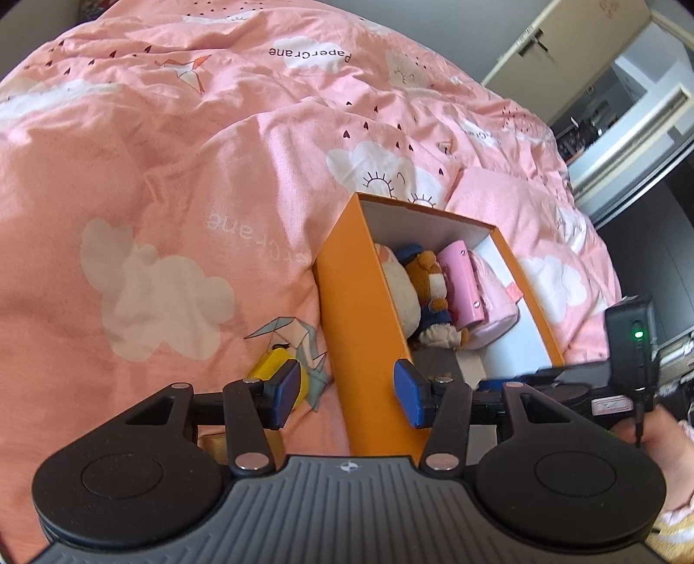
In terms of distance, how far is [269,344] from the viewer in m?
0.283

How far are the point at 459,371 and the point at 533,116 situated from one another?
4.357ft

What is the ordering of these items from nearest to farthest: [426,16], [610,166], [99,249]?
[99,249]
[426,16]
[610,166]

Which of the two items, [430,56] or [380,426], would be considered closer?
[380,426]

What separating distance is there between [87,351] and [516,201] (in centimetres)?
61.2

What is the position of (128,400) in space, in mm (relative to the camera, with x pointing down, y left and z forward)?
(76, 152, 175)

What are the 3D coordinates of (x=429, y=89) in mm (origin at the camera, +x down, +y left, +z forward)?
(-576, -233, 783)

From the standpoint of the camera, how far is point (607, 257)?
2.174 ft

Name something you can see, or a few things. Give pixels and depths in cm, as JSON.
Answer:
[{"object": "folded pink cloth", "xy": [512, 204], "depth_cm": 49.3}, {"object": "pink bed cover", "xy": [174, 174], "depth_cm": 27.4}, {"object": "orange box", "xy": [360, 304], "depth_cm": 26.4}, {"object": "cabinet", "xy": [577, 57], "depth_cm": 135.8}]

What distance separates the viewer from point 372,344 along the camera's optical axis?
0.245m

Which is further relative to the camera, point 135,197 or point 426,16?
point 426,16

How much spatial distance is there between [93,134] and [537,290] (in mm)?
569

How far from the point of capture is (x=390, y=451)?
21.4 cm

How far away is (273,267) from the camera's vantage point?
30.4 centimetres

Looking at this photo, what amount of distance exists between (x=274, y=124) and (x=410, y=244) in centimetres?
23.8

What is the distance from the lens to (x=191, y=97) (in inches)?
12.85

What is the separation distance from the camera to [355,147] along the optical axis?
1.431ft

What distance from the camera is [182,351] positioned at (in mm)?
230
